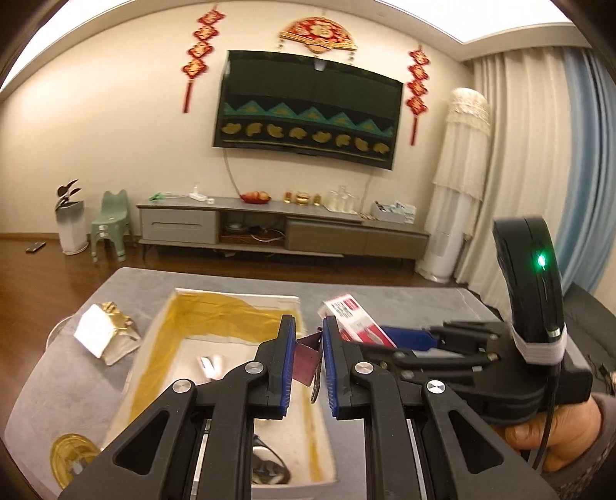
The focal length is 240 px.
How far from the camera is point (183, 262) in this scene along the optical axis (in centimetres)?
162.0

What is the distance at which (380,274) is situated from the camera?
6.229 ft

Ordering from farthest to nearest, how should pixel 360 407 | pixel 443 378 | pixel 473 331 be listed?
pixel 473 331 → pixel 443 378 → pixel 360 407

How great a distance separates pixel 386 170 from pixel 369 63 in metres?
1.003

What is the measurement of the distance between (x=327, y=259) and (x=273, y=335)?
1.587 meters

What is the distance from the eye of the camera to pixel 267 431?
0.898ft

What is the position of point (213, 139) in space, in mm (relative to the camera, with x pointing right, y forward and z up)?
(-692, 1467, 891)

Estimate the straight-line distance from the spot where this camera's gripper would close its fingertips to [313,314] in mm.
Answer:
447

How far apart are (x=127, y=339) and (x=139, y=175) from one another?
1.815 meters

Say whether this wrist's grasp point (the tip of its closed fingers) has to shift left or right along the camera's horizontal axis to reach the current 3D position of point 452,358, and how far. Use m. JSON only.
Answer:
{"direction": "right", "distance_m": 0.086}

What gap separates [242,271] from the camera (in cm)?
164.1

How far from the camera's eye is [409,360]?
0.404 feet

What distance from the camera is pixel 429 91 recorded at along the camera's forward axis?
1.589 metres

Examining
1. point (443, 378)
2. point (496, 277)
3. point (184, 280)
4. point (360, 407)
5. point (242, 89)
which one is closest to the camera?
point (360, 407)

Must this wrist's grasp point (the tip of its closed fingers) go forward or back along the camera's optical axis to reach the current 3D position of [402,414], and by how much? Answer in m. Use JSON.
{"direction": "back", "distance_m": 0.077}

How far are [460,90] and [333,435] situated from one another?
2.373 meters

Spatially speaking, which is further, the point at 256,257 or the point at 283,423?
the point at 256,257

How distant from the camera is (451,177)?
1.582 metres

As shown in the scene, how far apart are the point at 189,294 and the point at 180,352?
11.8cm

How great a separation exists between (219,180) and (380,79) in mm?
1541

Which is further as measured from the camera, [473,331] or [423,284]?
[423,284]

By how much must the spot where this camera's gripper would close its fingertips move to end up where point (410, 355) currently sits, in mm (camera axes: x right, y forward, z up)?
(66, 1, -25)

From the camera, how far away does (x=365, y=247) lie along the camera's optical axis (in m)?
1.731

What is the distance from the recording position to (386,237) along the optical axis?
1725mm

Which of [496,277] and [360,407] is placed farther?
[496,277]

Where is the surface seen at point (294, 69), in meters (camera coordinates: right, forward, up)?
(-0.100, 1.321, 1.416)

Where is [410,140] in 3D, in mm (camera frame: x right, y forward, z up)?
(920, 1782, 1074)
